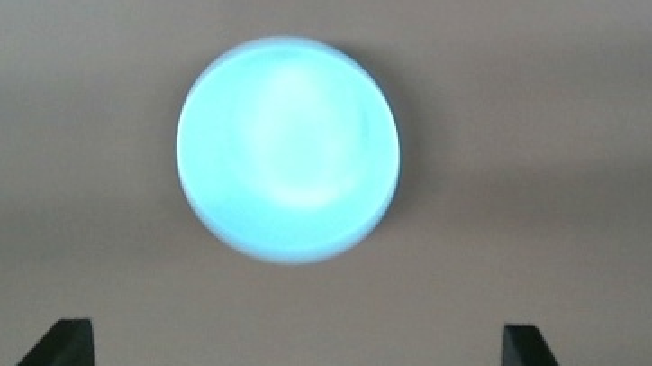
Input: Does the blue bowl surpass 8 cm in width?
A. No B. Yes
Output: B
Input: camera to the blue bowl distance pls
A. 41.2 cm B. 24.1 cm C. 14.1 cm
Output: A
